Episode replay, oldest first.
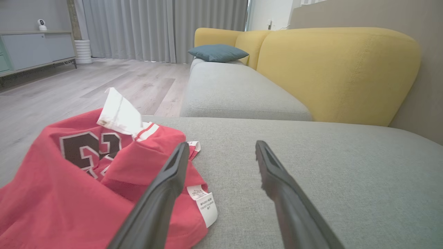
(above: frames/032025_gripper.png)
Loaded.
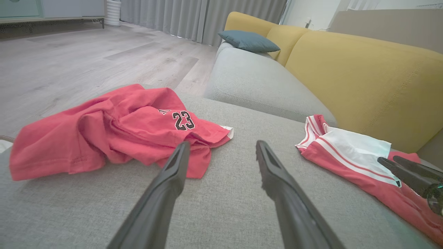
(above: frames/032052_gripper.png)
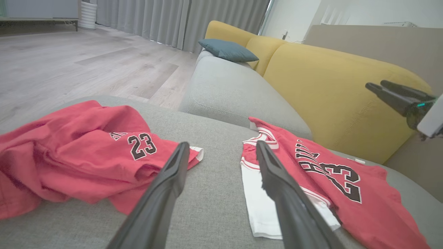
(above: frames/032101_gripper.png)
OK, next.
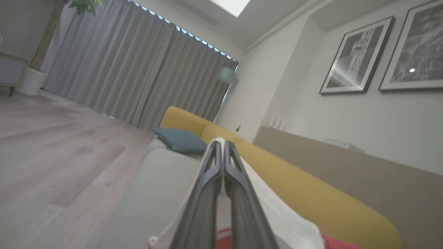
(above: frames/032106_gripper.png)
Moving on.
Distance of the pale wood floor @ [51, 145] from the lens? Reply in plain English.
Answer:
Approximately 1.33 m.
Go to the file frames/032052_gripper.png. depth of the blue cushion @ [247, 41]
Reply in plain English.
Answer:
Close to 1.55 m.
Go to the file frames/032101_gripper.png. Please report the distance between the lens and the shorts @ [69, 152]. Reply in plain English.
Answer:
I'd estimate 0.16 m.
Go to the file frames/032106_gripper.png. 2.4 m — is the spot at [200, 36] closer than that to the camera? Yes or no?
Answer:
no
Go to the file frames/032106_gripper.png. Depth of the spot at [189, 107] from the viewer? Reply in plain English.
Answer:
The depth is 3.53 m.
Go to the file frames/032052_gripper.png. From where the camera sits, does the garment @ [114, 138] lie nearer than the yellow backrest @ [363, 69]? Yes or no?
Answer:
yes
